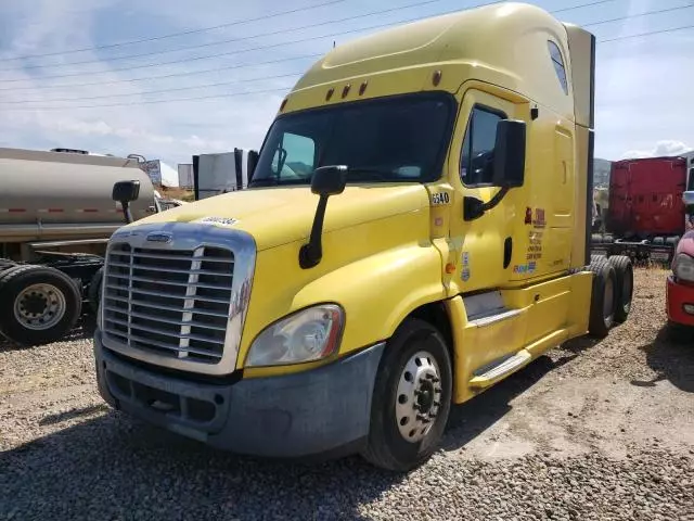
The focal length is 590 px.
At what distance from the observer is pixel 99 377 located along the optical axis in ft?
13.2

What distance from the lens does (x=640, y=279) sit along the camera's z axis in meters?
12.9

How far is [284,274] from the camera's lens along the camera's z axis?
3352 millimetres

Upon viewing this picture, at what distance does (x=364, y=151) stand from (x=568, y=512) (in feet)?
9.18

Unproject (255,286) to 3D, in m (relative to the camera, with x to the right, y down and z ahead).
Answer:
(-0.50, 0.14, 3.23)

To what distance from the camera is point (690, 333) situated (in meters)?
6.81

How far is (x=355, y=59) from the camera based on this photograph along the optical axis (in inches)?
205

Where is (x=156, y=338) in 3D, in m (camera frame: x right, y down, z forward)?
(-1.16, 0.47, 3.58)

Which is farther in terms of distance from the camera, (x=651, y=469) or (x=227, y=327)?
(x=651, y=469)

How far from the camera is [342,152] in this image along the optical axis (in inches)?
181

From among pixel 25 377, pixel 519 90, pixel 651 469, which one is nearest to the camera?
pixel 651 469

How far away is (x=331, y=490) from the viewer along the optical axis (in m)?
3.61

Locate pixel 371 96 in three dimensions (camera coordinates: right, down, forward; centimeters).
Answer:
(20, -132, 470)

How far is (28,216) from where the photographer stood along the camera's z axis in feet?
28.8

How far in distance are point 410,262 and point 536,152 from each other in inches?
93.7

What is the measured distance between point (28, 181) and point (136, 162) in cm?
208

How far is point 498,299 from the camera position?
5066 millimetres

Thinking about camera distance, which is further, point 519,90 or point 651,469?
point 519,90

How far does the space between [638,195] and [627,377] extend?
1363 centimetres

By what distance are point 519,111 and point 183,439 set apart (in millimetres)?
3885

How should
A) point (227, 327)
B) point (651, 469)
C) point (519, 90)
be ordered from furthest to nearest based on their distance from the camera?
point (519, 90)
point (651, 469)
point (227, 327)

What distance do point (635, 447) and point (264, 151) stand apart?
12.6 feet

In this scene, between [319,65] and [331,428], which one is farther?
[319,65]
